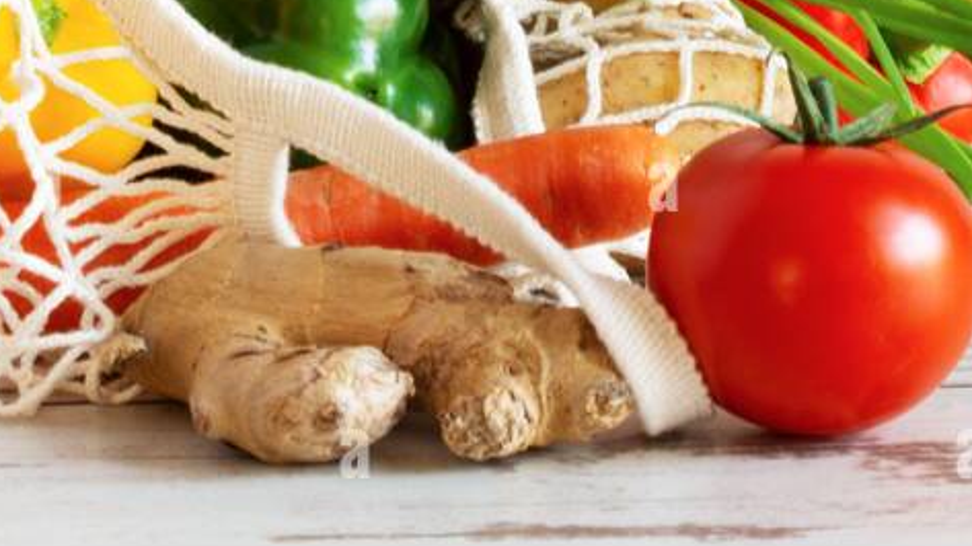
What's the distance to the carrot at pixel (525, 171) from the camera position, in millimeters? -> It's about 1158 millimeters away.
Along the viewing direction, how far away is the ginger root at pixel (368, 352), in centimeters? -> About 106.4 centimeters.
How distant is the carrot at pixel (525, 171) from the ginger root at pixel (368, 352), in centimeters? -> Best guess: 10.7 centimeters.
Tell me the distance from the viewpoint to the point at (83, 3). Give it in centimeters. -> Depth: 114.3 centimeters.
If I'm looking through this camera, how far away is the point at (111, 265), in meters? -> 1.130 meters, roughly.
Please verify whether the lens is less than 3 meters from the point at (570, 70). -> Yes.
